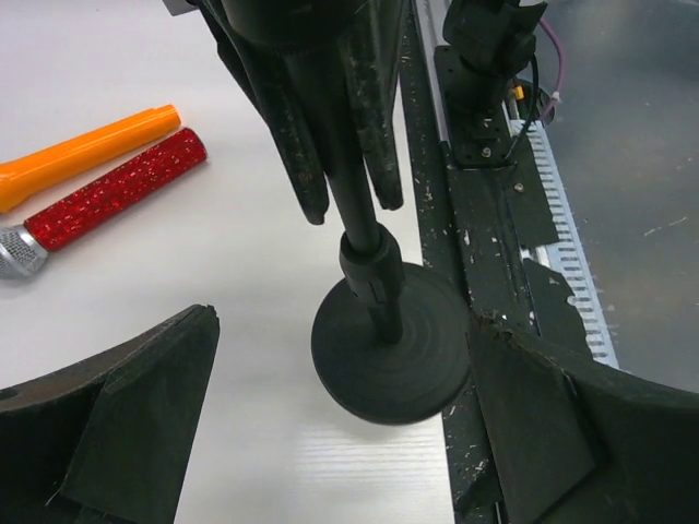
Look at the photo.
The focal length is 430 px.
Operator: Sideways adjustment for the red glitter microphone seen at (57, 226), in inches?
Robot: Left 10.7 inches
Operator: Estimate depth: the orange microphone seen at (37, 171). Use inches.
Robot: 17.0 inches
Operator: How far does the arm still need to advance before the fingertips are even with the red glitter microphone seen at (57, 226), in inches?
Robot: 8.0 inches
